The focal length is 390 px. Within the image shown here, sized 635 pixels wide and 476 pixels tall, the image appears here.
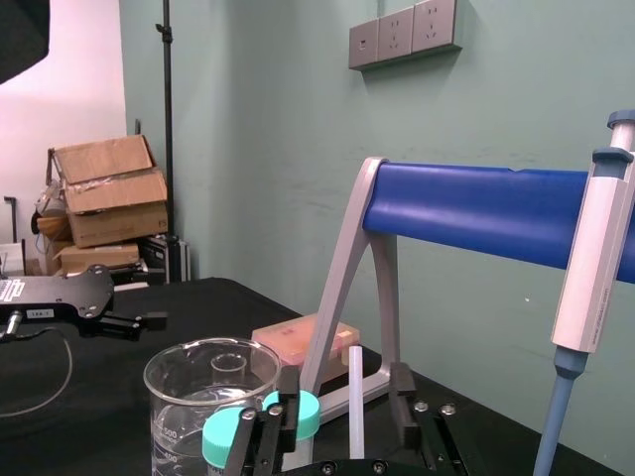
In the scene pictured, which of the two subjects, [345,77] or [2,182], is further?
[2,182]

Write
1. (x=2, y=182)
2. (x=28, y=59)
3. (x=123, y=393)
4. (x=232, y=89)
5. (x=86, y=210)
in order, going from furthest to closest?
(x=2, y=182) > (x=86, y=210) > (x=232, y=89) > (x=28, y=59) > (x=123, y=393)

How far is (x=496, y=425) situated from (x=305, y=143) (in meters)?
0.85

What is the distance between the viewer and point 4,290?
36.3 cm

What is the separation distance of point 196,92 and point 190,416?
5.161ft

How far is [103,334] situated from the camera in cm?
37.0

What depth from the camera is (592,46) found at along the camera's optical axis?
0.56m

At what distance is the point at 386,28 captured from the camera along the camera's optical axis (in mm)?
788

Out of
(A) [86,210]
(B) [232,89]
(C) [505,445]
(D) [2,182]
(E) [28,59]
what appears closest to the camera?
(C) [505,445]

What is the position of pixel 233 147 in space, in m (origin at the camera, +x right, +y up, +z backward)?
(-0.310, 0.343, -1.378)

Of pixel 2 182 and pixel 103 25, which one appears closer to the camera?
pixel 2 182

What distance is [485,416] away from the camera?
0.43 m

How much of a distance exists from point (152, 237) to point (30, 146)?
1.03m

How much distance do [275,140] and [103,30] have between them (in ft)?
5.90

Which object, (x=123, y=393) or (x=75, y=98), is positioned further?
(x=75, y=98)

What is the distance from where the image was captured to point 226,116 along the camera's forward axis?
1399 mm

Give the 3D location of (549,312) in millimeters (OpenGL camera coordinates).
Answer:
(374, -113, -638)

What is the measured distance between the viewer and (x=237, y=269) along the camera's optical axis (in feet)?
4.76

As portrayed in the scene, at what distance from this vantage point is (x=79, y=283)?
390mm

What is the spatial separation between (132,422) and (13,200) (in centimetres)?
231.7

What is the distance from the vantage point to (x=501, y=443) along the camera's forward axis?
15.20 inches

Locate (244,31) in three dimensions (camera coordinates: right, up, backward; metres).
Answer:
(-0.248, 0.688, -1.250)

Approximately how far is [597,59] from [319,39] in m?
0.65
